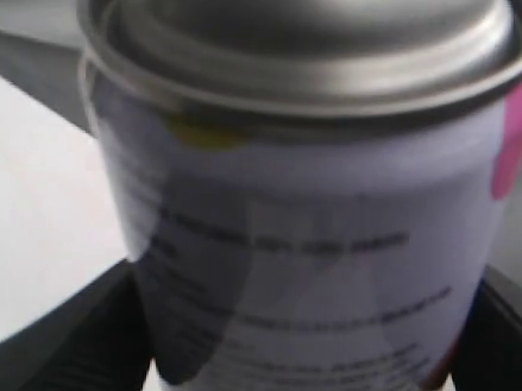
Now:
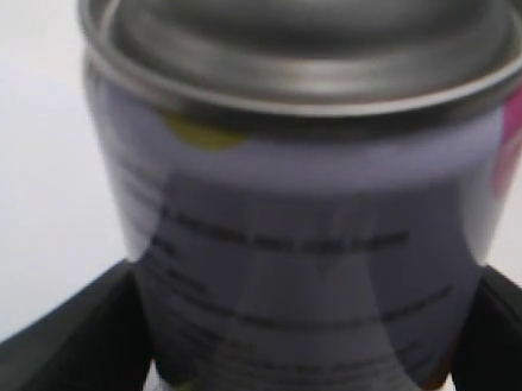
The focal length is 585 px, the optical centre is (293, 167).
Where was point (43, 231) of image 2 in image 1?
out of view
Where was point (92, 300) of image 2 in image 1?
on the gripper
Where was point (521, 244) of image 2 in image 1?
out of view
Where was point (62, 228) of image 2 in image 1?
out of view
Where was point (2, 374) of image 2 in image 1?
on the gripper
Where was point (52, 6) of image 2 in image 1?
[3, 260]
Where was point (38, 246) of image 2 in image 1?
out of view
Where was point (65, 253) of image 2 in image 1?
out of view
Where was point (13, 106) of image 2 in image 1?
out of view
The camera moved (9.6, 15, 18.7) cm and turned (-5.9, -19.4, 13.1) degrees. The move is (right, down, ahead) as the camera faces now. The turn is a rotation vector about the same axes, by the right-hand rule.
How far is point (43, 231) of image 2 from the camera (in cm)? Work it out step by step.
In image 1: out of view, so can't triangulate
Estimated depth ≈ 21.6 cm
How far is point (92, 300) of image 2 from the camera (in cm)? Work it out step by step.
In image 1: it moves with the camera, so can't triangulate
Estimated depth ≈ 9.8 cm
